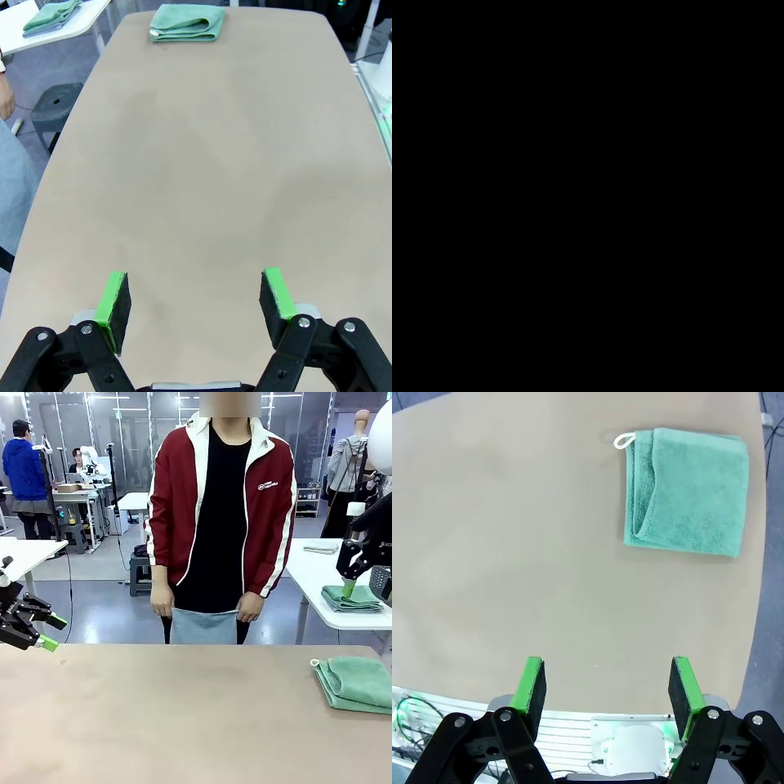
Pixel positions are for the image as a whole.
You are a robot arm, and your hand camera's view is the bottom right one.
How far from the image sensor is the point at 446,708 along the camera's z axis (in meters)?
0.758

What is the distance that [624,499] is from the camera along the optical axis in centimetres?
42.3

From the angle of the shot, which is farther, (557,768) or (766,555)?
(766,555)

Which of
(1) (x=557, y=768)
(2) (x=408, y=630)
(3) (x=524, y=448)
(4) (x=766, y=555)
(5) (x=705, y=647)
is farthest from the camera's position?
(4) (x=766, y=555)

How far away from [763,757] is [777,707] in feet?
6.189

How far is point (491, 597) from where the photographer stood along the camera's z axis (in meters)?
0.490

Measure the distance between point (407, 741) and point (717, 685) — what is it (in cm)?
94.0

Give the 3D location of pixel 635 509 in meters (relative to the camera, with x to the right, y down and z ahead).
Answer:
(0.067, -0.111, 0.405)

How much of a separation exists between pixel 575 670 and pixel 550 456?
35.8 cm

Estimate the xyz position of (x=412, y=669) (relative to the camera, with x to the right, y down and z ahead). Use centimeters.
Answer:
(-39.2, 17.9, 56.3)

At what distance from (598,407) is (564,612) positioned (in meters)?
0.330

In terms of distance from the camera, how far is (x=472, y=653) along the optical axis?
0.525m

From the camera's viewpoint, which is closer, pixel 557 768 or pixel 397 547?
pixel 397 547

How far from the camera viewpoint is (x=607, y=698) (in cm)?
51.2

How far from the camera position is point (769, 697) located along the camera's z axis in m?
1.434

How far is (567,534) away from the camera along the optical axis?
44.7 centimetres

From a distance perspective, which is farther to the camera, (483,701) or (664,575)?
(483,701)

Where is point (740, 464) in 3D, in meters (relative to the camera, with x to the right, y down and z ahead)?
(0.215, -0.178, 0.358)

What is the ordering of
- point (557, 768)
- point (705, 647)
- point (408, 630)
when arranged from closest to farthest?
point (705, 647) → point (408, 630) → point (557, 768)

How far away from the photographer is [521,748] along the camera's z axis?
0.083 metres

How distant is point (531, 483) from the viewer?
43.3cm

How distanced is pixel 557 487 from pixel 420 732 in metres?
0.880

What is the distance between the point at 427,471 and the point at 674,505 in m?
0.420
